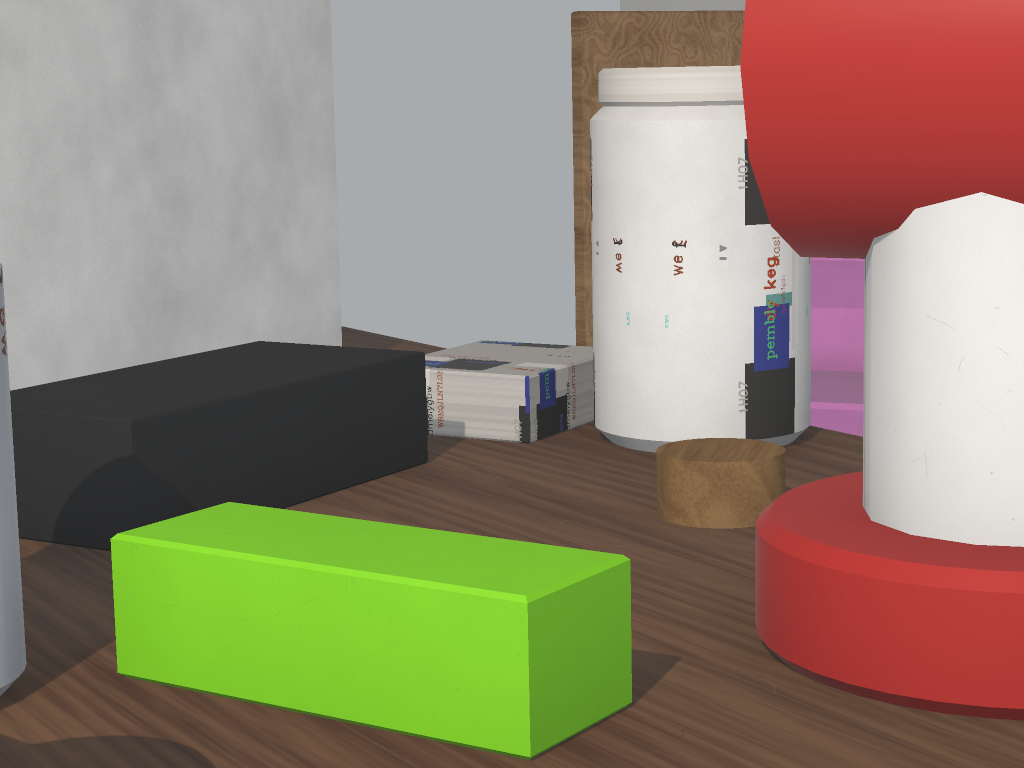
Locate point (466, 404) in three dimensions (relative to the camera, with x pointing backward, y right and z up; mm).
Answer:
(-817, -19, -8)

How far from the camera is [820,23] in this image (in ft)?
1.53

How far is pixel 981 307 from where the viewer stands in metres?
0.47

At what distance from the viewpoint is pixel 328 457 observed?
0.71 m

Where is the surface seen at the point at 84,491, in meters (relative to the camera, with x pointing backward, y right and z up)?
(-0.638, -0.137, -0.034)

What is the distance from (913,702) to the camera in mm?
463

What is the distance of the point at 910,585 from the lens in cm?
45.8

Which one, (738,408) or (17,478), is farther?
(738,408)

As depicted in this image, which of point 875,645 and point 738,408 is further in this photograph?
point 738,408

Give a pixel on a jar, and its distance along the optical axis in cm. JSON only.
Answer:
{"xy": [690, 269], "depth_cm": 75.8}

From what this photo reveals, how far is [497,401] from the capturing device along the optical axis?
2.655 ft

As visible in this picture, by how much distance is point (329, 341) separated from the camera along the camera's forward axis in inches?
38.72

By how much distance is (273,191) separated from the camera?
36.55 inches

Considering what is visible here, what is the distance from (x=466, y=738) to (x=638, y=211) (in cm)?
35.6

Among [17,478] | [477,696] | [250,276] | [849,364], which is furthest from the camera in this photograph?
[849,364]

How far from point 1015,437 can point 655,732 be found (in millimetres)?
111

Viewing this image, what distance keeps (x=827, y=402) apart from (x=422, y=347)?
149.5cm

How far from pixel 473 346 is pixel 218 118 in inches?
5.98
